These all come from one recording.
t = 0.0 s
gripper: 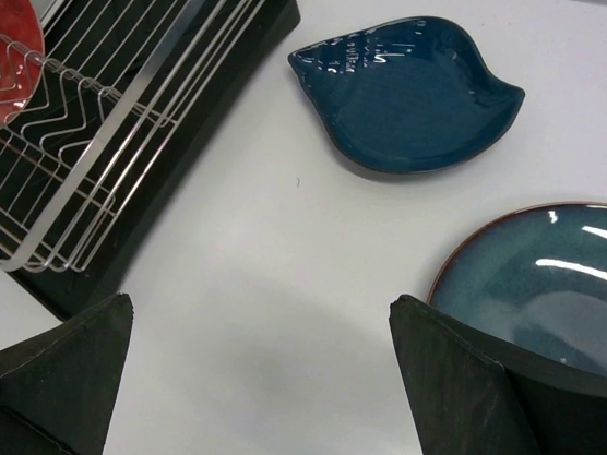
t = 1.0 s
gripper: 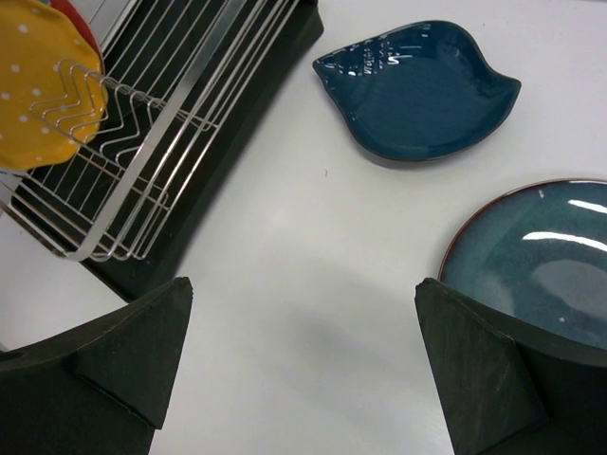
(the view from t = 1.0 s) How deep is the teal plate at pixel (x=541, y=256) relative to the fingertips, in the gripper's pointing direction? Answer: 108 millimeters
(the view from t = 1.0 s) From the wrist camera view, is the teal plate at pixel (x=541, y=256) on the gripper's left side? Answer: no
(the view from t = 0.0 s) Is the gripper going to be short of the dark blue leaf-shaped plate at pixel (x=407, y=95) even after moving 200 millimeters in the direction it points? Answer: yes
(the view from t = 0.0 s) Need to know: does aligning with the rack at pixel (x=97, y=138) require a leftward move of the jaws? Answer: yes
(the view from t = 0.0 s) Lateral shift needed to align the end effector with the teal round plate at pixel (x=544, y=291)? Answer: right by 212 millimeters
